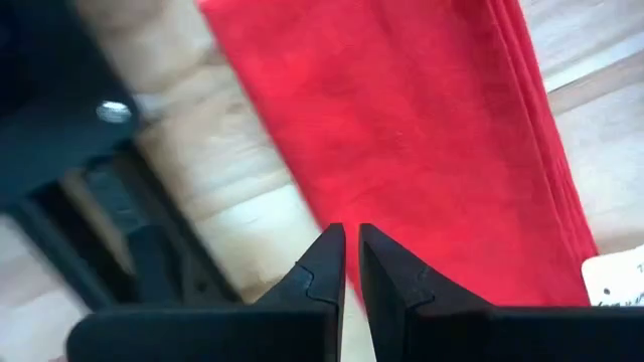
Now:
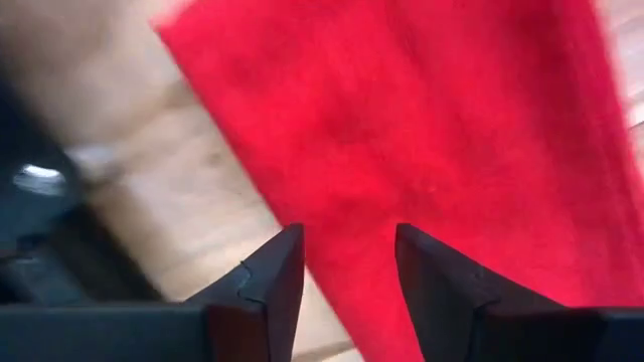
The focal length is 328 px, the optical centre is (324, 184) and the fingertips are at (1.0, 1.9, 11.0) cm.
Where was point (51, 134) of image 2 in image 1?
[119, 81]
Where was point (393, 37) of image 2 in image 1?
[371, 15]
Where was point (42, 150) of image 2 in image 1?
[116, 90]
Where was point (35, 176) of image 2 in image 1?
[109, 110]
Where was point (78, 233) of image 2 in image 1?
[130, 161]
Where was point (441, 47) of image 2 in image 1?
[405, 23]
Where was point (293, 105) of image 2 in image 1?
[296, 66]
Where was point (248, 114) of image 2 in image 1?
[263, 72]
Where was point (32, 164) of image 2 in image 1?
[109, 100]
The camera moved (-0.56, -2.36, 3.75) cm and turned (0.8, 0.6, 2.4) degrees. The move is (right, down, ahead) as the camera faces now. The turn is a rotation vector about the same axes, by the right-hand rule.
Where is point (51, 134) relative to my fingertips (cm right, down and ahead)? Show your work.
In image 1: (119, 81)
Lens distortion: small
Without the rotation = (119, 81) rotated by (-0.8, -0.6, -2.4) degrees = (111, 94)
Parallax in x = 111 - 51 = 60 px
Pixels from centre = 111 - 324 = -213 px
Depth = (focal length · move right - pixels from centre · move ahead) / parallax = (328 · (-0.56) - (-213) · 3.75) / 60 = (-183.68 - (-798.75)) / 60 = 615.07 / 60 = 10.3 cm
Right of the camera = (x - centre x) · depth / focal length = (51 - 324) · 10.3 / 328 = -8.6 cm
Down from the camera = (y - centre y) · depth / focal length = (134 - 184) · 10.3 / 328 = -1.6 cm
From the fingertips = (right, down, depth) - fingertips = (-8.6, -1.6, 10.3) - (1.0, 1.9, 11.0) = (-9.6, -3.5, -0.7) cm
If I closed now, would that point be between the fingertips? no
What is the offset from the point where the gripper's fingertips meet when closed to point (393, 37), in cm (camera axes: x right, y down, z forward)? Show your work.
In image 1: (371, 15)
Lens distortion: small
Without the rotation = (371, 15) rotated by (-0.8, -0.6, -2.4) degrees = (360, 19)
Parallax in x = 360 - 393 = -33 px
Pixels from centre = 360 - 324 = 36 px
Depth = (focal length · move right - pixels from centre · move ahead) / parallax = (328 · (-0.56) - 36 · 3.75) / (-33) = (-183.68 - 135) / (-33) = -318.68 / (-33) = 9.7 cm
Right of the camera = (x - centre x) · depth / focal length = (393 - 324) · 9.7 / 328 = 2.0 cm
Down from the camera = (y - centre y) · depth / focal length = (37 - 184) · 9.7 / 328 = -4.3 cm
From the fingertips = (right, down, depth) - fingertips = (2.0, -4.3, 9.7) - (1.0, 1.9, 11.0) = (1.0, -6.2, -1.3) cm
If I closed now, would that point be between the fingertips? no
